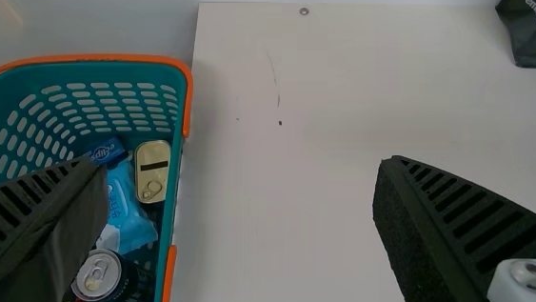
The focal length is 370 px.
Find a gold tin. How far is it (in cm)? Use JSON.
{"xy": [153, 171], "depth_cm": 56.3}
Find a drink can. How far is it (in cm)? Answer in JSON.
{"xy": [98, 275], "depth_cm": 39.7}
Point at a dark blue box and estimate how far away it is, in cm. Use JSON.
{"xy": [108, 151], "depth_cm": 60.6}
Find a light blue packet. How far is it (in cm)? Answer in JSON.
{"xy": [126, 214], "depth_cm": 52.4}
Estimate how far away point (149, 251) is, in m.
0.54
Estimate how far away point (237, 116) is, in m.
0.51
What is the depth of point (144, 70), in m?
0.51
